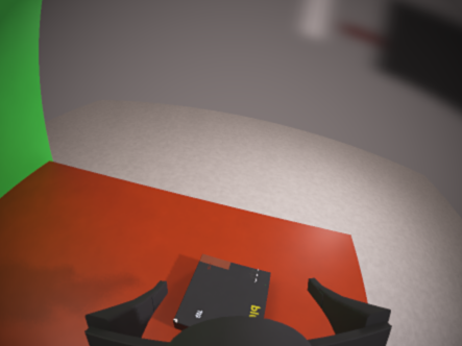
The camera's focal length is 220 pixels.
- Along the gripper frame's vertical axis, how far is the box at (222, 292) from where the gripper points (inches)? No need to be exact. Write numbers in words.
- down: two inches
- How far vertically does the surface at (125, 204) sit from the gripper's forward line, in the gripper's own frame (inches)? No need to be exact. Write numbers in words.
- up: two inches
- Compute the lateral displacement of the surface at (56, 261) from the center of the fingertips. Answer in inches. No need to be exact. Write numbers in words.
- left: eleven inches
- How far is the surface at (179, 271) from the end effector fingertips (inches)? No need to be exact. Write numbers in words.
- six inches
